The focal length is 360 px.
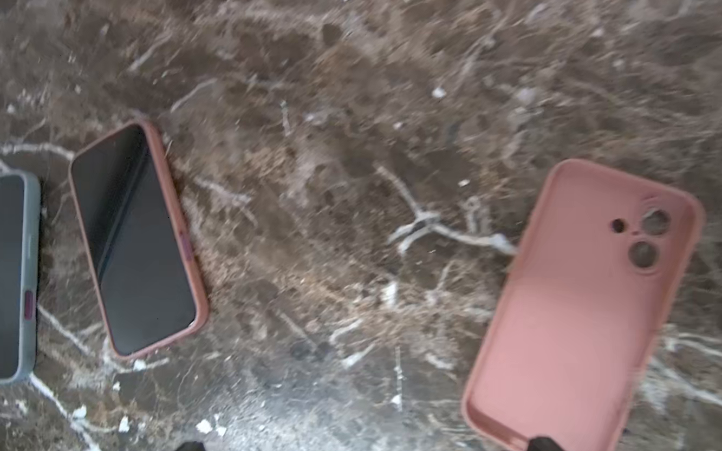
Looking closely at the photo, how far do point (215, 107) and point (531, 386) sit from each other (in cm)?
26.8

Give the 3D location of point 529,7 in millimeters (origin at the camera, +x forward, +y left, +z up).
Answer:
(230, -103, 124)

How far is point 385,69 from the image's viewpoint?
0.24 metres

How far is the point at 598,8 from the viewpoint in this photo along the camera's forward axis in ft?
0.72

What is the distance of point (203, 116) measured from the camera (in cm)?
27.2

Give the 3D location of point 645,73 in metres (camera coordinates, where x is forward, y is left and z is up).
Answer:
(0.208, -0.160, 0.080)

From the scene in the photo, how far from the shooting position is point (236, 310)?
0.792 feet

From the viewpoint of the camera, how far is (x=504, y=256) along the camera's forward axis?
0.685 ft

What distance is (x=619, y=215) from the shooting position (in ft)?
0.65

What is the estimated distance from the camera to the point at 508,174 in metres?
0.22

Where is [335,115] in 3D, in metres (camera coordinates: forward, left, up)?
(0.248, 0.017, 0.068)

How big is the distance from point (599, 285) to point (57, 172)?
1.285 ft

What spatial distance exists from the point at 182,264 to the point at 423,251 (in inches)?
6.29

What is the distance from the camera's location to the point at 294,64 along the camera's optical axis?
0.26 metres

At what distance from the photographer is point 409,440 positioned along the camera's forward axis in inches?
7.99

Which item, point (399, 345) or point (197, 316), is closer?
point (399, 345)

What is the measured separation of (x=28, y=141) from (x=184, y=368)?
228 mm

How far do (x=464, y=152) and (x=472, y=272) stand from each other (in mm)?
69

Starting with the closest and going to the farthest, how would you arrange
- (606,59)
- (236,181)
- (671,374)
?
(671,374) < (606,59) < (236,181)

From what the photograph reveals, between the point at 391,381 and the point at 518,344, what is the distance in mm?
75

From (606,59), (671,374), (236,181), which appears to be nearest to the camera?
(671,374)

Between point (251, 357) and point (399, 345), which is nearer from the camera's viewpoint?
point (399, 345)

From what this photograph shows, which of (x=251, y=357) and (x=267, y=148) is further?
(x=267, y=148)
